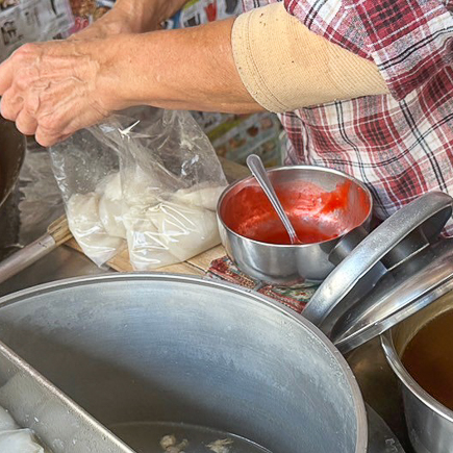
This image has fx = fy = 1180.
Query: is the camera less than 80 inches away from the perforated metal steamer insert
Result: Yes.
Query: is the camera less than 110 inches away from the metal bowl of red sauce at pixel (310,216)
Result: Yes.
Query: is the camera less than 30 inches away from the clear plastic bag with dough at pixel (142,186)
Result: No.
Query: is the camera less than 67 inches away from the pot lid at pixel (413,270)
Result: Yes.
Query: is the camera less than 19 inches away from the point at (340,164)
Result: No.
